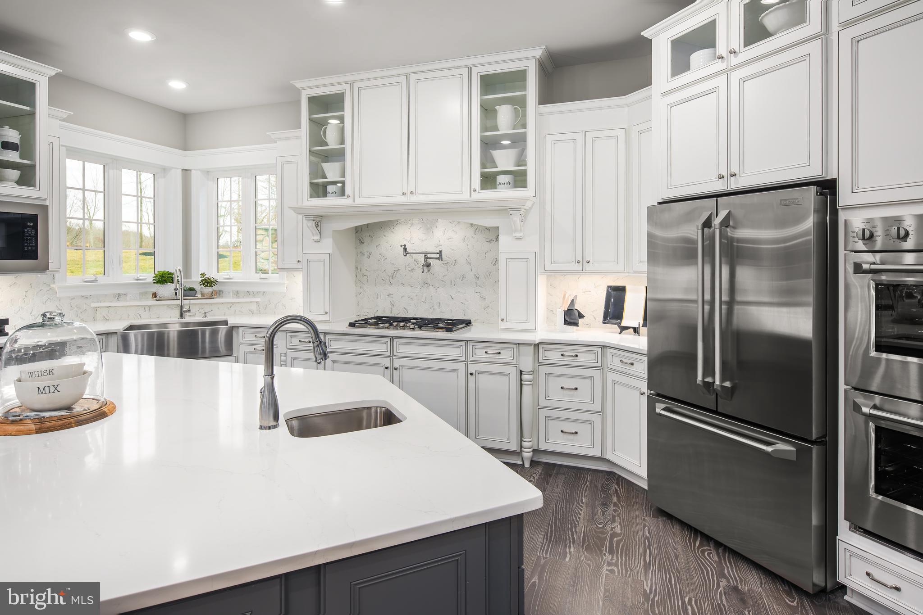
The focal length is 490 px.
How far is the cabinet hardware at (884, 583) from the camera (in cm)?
193.1
